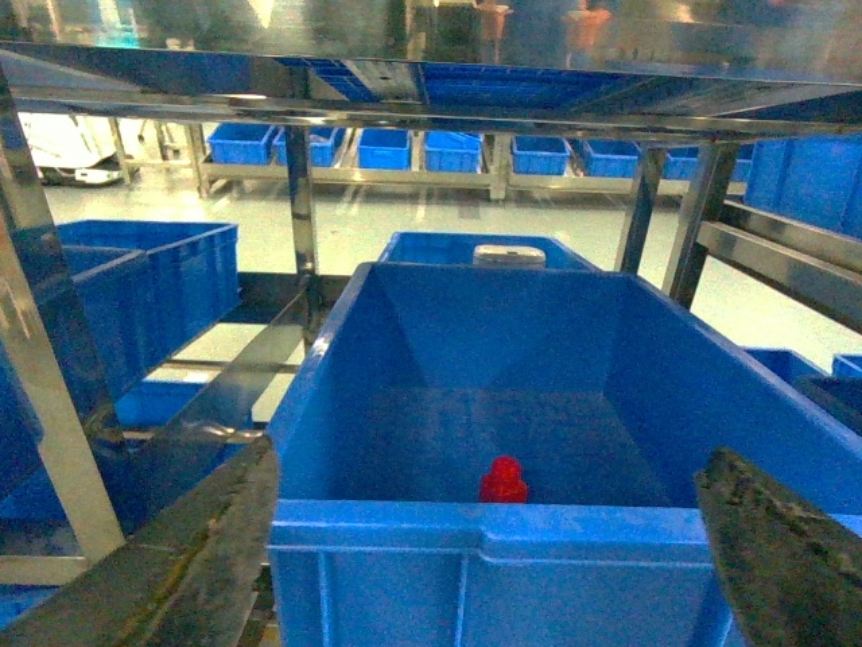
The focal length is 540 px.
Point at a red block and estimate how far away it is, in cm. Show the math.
Location: (505, 479)
Edges: (481, 479), (523, 479)
Size in the image = 523 − 481 = 42 px
Real size ≈ 3.7 cm
Depth = focal length × real size / size in the image = 540 × 3.7 / 42 = 47.6 cm
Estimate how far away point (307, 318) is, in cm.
107.7
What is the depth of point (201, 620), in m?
0.074
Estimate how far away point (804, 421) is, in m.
0.359
